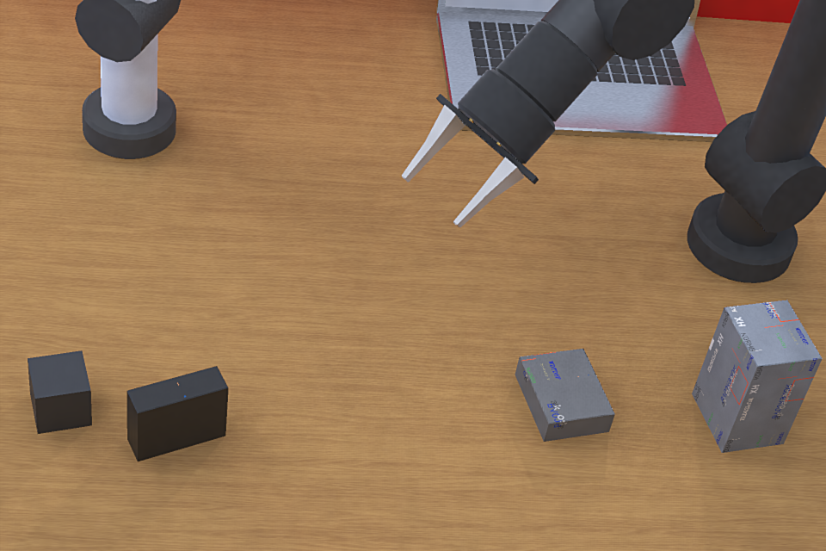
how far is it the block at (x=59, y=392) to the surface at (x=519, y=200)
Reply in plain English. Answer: The distance is about 0.59 metres.
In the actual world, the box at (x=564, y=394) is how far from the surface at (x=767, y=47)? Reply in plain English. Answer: Roughly 0.74 metres in a straight line.
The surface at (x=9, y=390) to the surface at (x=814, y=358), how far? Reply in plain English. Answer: I get 0.76 metres.
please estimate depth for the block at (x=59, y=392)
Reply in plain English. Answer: It's roughly 1.40 metres from the lens.
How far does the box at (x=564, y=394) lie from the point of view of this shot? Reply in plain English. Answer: The camera is 1.50 metres from the box at (x=564, y=394).
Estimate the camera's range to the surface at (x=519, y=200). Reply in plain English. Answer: About 1.75 metres from the camera.
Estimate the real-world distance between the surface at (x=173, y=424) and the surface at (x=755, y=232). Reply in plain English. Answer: Approximately 0.67 metres.
